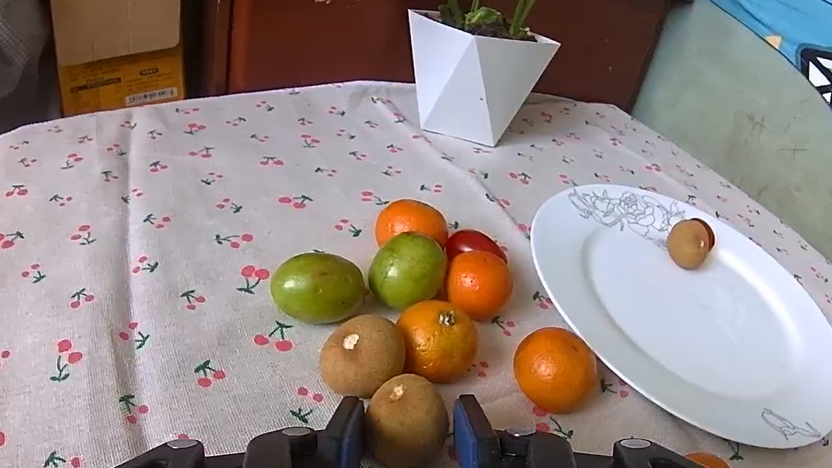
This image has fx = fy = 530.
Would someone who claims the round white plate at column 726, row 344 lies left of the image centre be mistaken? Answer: yes
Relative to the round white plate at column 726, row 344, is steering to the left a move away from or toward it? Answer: away from
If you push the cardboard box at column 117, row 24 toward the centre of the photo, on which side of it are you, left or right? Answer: left
